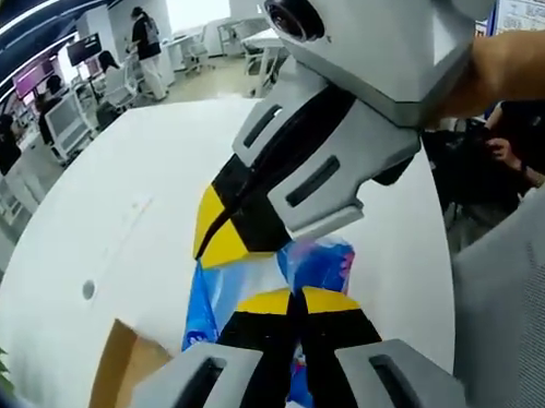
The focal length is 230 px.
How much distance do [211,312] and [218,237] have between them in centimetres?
4.6

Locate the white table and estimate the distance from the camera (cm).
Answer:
[149,199], 45.5 cm

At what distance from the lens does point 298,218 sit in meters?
0.094

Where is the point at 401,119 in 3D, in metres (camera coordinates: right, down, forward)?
(0.043, -0.028, 0.066)

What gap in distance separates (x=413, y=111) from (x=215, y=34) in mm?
5241

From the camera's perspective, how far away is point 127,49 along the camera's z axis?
2332 mm

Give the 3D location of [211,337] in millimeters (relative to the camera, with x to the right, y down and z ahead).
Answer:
(-36, 75, 112)

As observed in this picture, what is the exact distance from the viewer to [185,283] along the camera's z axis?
1.058ft

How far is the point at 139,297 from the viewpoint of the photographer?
31.1 centimetres

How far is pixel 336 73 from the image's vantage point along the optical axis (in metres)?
0.073

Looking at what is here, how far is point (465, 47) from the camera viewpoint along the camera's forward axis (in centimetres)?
3.7

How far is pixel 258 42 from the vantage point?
1.714 meters

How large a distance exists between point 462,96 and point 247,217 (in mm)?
110

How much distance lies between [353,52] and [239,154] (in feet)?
0.253

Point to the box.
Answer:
[121,368]

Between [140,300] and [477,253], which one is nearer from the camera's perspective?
[477,253]

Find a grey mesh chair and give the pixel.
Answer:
[536, 286]

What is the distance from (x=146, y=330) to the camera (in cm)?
27.4

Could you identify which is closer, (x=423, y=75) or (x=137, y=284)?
(x=423, y=75)

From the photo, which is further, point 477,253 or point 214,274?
point 477,253
